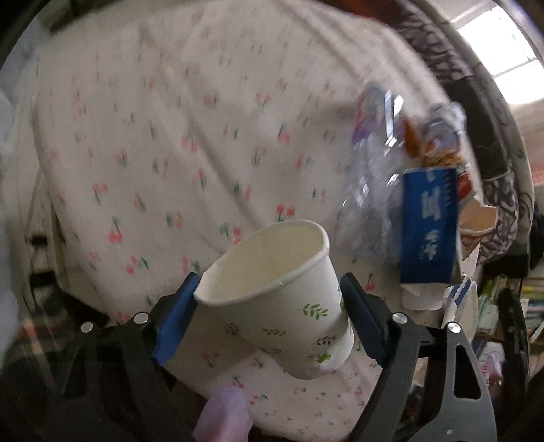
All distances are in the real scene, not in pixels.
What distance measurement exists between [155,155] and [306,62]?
0.600ft

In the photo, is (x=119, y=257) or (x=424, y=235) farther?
(x=424, y=235)

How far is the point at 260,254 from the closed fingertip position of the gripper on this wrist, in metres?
0.02

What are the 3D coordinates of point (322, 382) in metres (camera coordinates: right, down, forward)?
(0.050, 0.158, 0.160)

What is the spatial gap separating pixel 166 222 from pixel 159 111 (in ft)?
0.30

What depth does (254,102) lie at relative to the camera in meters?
0.16

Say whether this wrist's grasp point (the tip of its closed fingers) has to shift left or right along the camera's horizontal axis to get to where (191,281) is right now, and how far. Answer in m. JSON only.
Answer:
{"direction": "left", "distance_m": 0.041}

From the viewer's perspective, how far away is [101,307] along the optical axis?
0.11 meters

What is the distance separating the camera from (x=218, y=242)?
5.69 inches

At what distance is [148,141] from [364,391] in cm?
34.3

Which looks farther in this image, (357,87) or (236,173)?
(357,87)

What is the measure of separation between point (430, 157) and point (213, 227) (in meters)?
0.26

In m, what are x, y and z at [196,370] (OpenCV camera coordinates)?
(-0.061, 0.119, 0.130)

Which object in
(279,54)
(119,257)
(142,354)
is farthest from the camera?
(279,54)

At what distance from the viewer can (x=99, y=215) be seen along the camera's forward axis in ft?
0.39

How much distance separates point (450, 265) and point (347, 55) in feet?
0.90

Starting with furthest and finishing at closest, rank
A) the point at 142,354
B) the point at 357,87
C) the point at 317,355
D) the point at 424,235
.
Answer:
the point at 357,87 → the point at 424,235 → the point at 317,355 → the point at 142,354

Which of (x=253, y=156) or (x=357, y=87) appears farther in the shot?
(x=357, y=87)

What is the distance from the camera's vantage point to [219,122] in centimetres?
15.0

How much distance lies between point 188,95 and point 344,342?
0.21 meters

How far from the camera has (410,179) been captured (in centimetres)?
14.6

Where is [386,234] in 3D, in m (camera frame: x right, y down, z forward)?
(0.106, 0.010, 0.173)

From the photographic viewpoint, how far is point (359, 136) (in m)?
0.16

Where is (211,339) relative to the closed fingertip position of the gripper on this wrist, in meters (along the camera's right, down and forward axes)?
(-0.046, 0.054, 0.006)

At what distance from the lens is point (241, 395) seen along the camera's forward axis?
0.442 ft

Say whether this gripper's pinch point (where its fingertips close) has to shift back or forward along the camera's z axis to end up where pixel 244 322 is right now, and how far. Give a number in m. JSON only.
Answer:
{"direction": "back", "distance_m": 0.051}

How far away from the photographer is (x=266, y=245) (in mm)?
122
